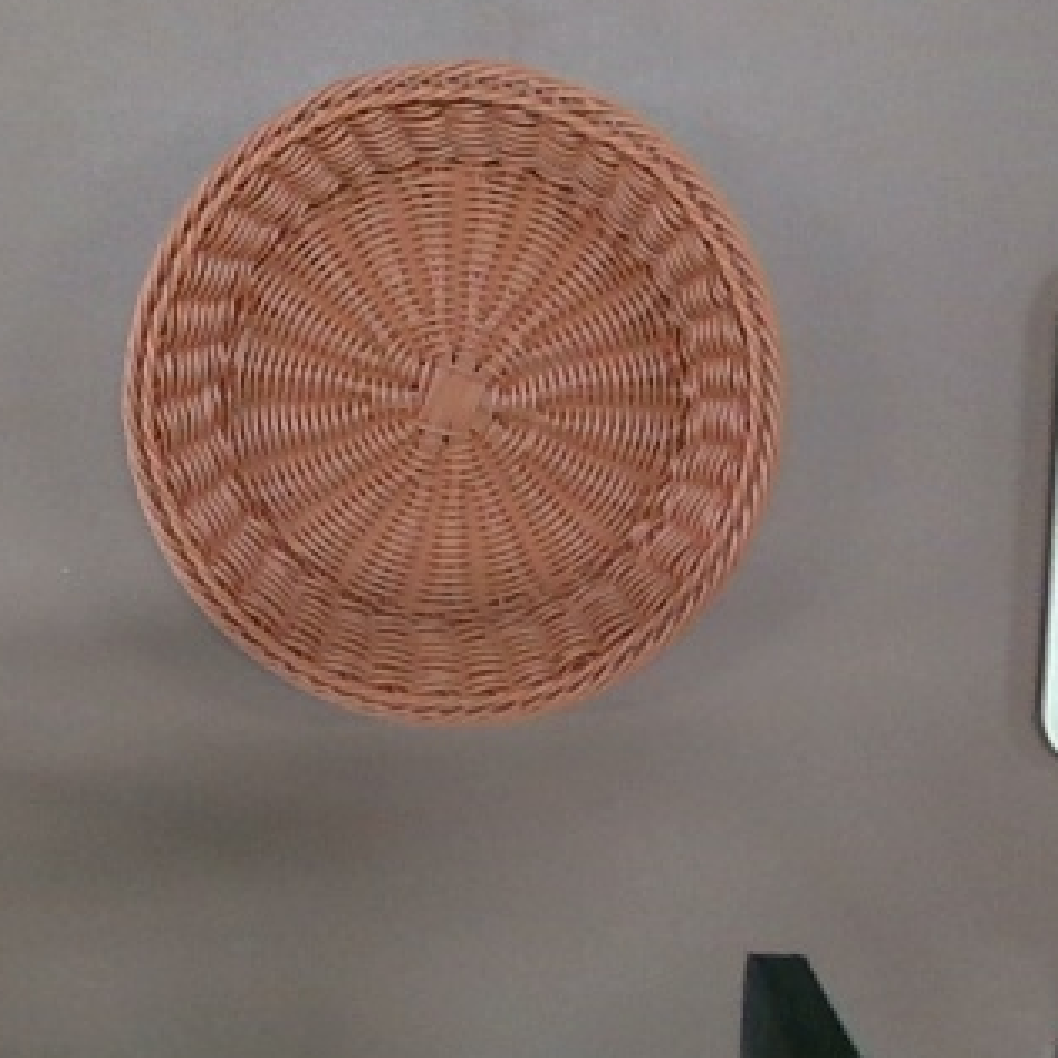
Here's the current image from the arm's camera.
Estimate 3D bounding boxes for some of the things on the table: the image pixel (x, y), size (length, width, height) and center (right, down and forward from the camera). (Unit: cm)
- round wicker basket: [453, 393], [28.3, 28.3, 5.9], [-3.5, -5.8, 60.4] cm

